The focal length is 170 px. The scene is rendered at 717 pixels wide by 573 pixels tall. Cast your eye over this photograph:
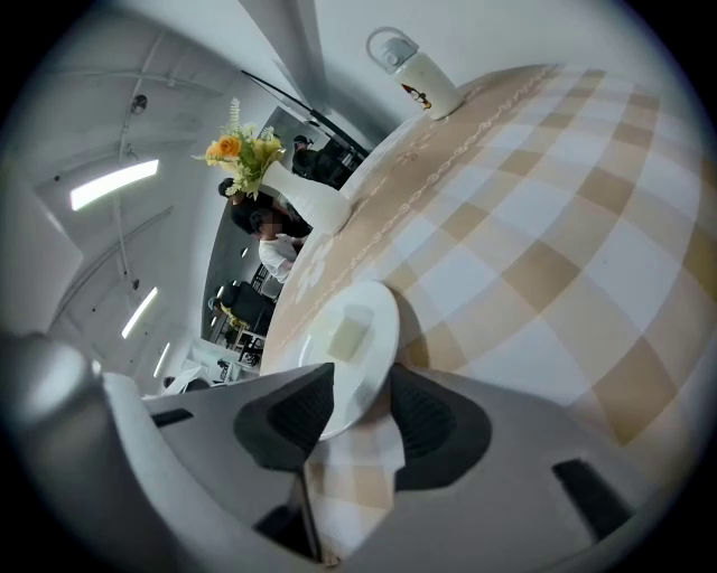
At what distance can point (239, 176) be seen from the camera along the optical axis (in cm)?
24.7

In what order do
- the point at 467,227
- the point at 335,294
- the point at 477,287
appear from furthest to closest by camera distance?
the point at 335,294 → the point at 467,227 → the point at 477,287

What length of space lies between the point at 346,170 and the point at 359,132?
93.8cm

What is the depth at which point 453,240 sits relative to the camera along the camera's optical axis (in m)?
0.117

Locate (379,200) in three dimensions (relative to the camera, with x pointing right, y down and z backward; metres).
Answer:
(0.033, -0.140, -0.275)

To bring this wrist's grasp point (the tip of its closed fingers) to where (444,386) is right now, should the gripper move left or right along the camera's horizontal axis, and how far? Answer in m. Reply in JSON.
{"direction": "right", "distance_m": 0.048}

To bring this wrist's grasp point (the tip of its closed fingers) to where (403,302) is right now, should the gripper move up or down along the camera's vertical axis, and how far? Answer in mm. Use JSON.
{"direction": "up", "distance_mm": 36}

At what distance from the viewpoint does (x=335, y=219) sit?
13.99 inches

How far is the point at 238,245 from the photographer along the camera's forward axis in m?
3.618

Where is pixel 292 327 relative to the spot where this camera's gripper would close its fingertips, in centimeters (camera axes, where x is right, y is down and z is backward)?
(-13.8, 4.6, -23.7)

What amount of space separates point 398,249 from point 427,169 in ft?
0.430

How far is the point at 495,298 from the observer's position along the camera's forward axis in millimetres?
76

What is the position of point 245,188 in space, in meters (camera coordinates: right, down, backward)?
(-0.229, -0.188, -0.276)

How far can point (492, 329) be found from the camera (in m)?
0.071

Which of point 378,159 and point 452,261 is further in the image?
point 378,159

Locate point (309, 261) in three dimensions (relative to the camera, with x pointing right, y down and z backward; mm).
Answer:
(-153, -63, -501)

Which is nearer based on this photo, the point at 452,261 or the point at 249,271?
the point at 452,261

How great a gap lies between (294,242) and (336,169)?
91.9cm

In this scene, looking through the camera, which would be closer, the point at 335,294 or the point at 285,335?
the point at 335,294

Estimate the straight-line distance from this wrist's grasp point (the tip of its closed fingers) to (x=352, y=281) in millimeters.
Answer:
123

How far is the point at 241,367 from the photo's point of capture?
327.3 centimetres

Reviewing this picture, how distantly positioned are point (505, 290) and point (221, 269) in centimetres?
533.9

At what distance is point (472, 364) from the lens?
71mm

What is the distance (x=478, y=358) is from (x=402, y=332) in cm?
5.8

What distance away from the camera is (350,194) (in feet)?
1.649

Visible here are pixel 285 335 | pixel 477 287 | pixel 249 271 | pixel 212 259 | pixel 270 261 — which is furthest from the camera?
pixel 249 271

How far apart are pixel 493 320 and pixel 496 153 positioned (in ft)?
0.504
